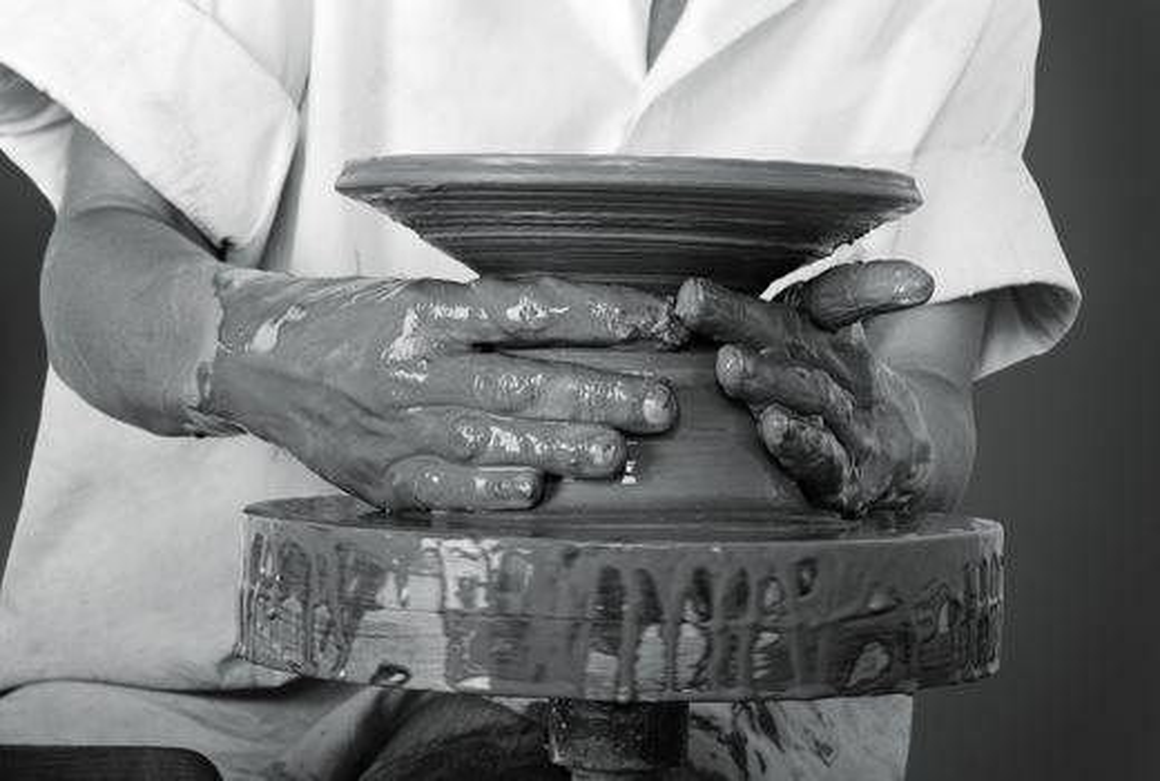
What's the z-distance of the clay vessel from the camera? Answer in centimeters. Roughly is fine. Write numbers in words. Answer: one hundred twenty-one centimetres
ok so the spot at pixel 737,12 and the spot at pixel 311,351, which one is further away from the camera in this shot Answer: the spot at pixel 737,12
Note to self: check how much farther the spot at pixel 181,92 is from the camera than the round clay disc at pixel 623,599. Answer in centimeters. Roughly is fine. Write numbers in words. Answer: forty-five centimetres
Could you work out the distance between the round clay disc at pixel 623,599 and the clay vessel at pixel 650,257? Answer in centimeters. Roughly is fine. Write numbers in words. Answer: sixteen centimetres
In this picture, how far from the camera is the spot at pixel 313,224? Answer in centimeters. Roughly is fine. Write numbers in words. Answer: one hundred sixty-four centimetres
